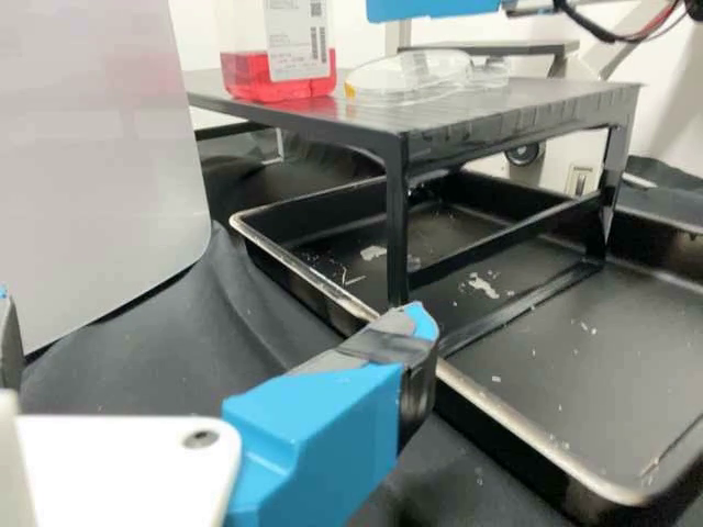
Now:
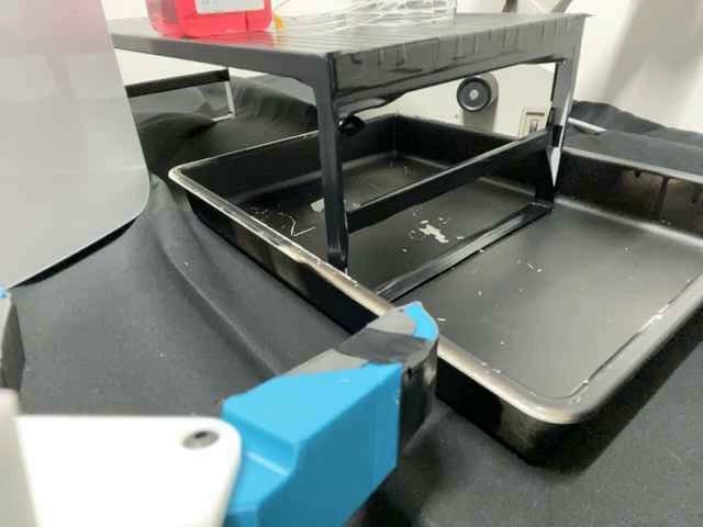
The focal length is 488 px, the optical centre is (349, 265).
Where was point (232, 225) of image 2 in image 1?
[290, 275]
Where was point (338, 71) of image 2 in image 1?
[410, 147]
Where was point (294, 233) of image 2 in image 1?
[346, 281]
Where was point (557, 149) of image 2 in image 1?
[609, 209]
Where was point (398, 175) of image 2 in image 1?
[445, 225]
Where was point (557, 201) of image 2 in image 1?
[608, 259]
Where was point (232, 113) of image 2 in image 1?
[281, 157]
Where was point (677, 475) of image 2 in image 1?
out of view
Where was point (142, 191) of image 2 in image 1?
[203, 236]
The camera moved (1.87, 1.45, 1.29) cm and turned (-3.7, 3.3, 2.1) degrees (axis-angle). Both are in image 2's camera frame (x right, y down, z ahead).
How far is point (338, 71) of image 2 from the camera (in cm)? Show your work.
In image 1: (410, 147)
Lens distortion: small
With the camera's turn undone = (410, 147) rotated by (3.7, -3.3, -2.1) degrees = (377, 112)
Disparity in y = 112 - 71 = 41 px
Pixels from centre = 112 - 265 = -153 px
Depth = (focal length * move down - pixels from centre * move ahead) / disparity = (488 * 1.45 - (-153) * 1.29) / 41 = (707.6 - (-197.37)) / 41 = 904.97 / 41 = 22.1 cm
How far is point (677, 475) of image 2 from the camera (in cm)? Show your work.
In image 1: out of view, so can't triangulate
Depth by eye ~ 20.8 cm
